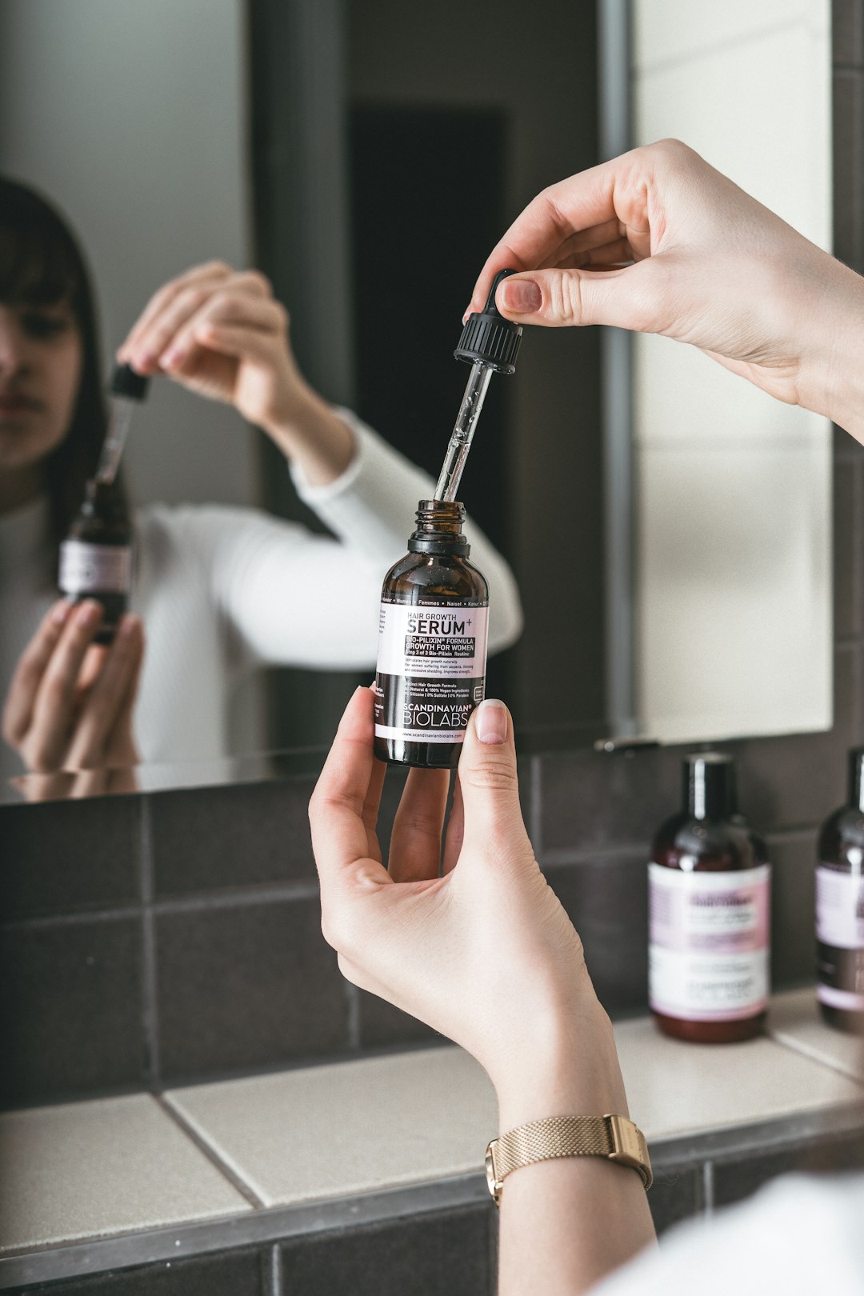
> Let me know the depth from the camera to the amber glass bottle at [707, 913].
I'd say 108.6 cm.
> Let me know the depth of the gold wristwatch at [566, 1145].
I'd say 73.2 cm.
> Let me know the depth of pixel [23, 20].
I'd say 98.5 cm.
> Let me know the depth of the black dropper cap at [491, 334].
I'd say 81.8 cm.
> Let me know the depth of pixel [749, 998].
I'd say 109.9 cm.
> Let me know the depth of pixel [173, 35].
I'd say 101.1 cm.
